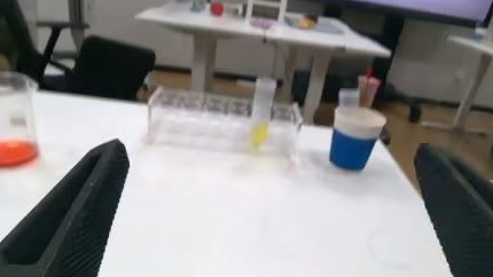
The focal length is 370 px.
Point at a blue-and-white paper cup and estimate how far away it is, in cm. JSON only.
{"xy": [359, 121], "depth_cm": 56.1}
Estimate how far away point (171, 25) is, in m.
1.687
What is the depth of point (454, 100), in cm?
360.2
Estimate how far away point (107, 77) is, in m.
1.245
